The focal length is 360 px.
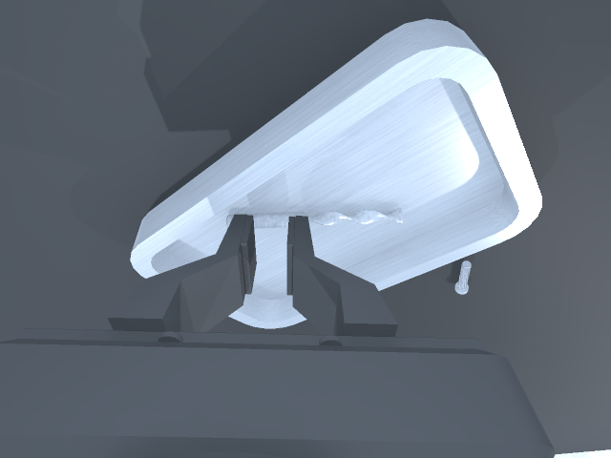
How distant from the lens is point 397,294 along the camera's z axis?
0.187m

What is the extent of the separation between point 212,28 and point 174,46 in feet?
0.036

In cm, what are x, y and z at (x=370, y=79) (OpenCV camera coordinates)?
(1.5, -3.4, 8.1)

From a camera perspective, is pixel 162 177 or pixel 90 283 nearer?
pixel 162 177

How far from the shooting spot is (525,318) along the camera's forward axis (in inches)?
8.55

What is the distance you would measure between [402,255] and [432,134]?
5.6 centimetres

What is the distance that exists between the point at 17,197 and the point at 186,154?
0.210ft

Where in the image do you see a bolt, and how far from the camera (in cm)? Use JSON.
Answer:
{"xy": [463, 278], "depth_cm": 16.9}

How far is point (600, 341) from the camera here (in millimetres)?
252

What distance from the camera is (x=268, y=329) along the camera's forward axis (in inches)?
8.34

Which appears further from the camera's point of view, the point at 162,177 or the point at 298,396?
the point at 162,177

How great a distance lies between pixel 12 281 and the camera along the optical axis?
0.528ft

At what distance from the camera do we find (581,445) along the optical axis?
2.085 ft

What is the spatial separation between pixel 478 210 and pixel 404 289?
64 mm

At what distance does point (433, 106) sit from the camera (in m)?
0.100

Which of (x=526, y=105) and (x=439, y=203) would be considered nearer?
(x=526, y=105)

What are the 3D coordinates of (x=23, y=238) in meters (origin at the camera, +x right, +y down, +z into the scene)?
(-0.110, 0.004, 0.139)

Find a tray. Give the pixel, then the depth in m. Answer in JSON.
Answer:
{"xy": [365, 171], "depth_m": 0.117}

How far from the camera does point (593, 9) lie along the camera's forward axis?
0.281 feet
